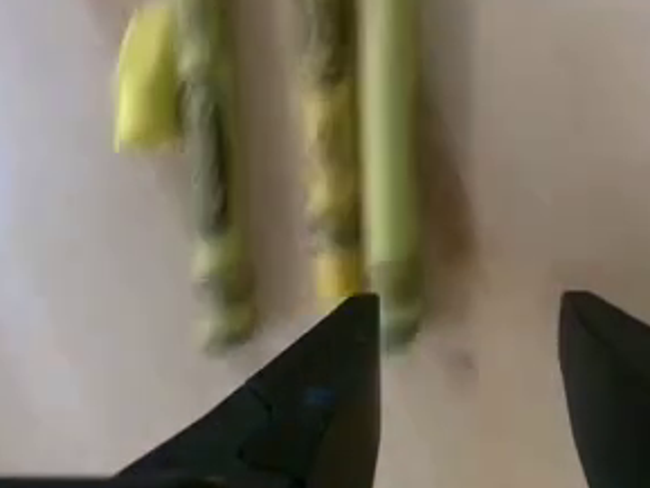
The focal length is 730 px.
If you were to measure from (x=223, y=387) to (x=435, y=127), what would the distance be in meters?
0.063

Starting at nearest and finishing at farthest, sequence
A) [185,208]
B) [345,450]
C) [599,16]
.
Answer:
[345,450]
[599,16]
[185,208]

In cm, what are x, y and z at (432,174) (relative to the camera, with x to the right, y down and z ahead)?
(1.8, -1.2, 12.1)

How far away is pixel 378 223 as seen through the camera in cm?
12.0

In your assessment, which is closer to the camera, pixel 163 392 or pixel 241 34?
pixel 241 34

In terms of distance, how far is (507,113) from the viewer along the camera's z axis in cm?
11.5

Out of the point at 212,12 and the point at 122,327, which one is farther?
the point at 122,327

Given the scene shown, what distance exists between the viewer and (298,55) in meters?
0.124

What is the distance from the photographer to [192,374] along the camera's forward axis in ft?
0.470

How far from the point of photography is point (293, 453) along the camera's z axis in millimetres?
62

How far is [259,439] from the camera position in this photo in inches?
2.55

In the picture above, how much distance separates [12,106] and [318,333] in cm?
8.6

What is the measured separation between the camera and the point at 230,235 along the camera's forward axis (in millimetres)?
132

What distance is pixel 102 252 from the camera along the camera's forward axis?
144 mm

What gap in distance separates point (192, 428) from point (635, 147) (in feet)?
0.265

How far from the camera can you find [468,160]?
0.119 metres

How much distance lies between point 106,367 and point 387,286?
0.201ft

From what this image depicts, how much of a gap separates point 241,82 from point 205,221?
2.5 centimetres

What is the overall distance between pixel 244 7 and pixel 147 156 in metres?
0.033

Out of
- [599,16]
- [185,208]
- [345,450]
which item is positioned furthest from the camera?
[185,208]

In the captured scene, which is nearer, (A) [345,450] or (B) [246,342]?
(A) [345,450]

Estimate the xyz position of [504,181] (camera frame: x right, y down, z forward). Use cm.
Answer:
(3.0, -1.0, 11.8)

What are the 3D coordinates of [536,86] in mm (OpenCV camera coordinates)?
(34, -25, 113)
